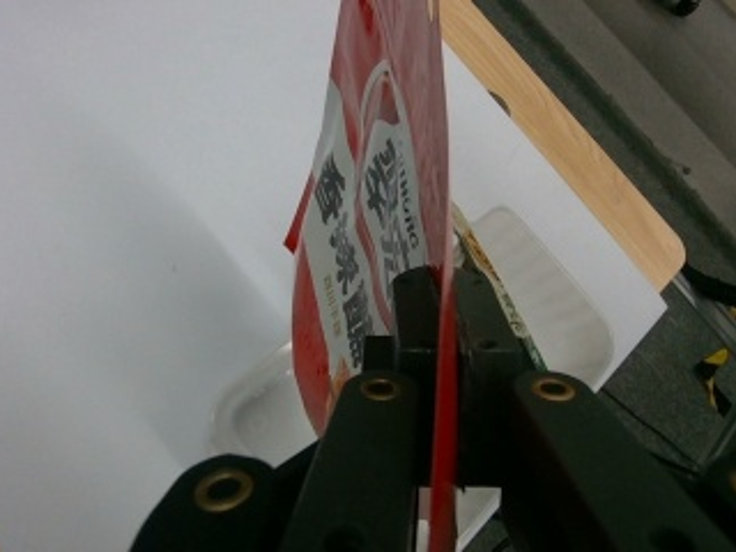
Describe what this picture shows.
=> A black gripper holds a red and white packet with Chinese writing above a white-covered table, with pale plastic trays behind and below it.
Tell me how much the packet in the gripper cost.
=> I can't tell its price from the photo.
Distance of the red seasoning packet at [378, 217] from the lens? Tell me briefly.
=> About 15.0 centimeters from the camera.
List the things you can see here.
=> A black gripper, a red and white packet, pale plastic trays, a thin packet with a green end, a white-covered table with a wooden edge, and a grey floor.
Is the spot at pixel [665, 362] more in the foreground than the spot at pixel [578, 178]?
=> No
